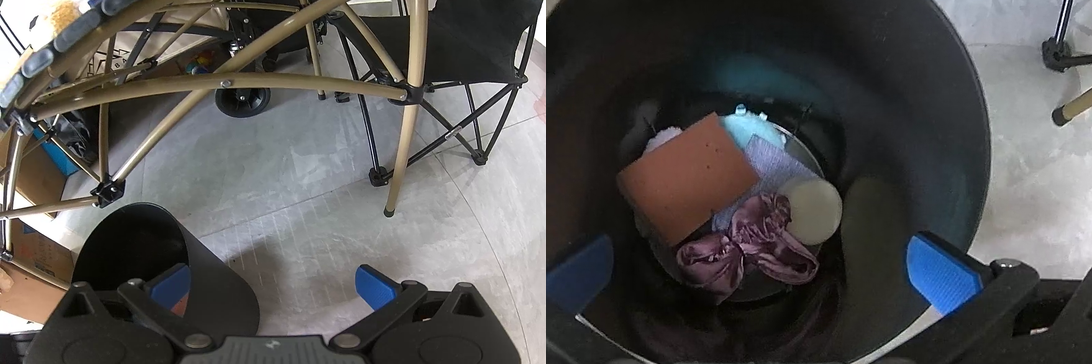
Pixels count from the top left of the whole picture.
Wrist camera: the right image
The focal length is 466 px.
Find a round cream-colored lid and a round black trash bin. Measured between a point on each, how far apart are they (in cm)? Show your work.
Round cream-colored lid: pixel (814, 210), depth ~ 41.3 cm
Round black trash bin: pixel (745, 4), depth ~ 28.5 cm
Difference in the image plane ~ 16.4 cm
Depth difference = 41.3 - 28.5 = 12.8 cm
Straight-line distance = sqrt(difference in the image plane**2 + depth difference**2) = sqrt(16.4**2 + 12.8**2) = 20.8 cm
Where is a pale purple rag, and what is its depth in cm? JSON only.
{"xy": [777, 167], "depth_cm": 42.2}
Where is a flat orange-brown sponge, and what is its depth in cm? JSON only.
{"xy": [686, 185], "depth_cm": 36.7}
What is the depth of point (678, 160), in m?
0.37
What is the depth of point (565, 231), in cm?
21.3
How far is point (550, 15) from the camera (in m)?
0.20
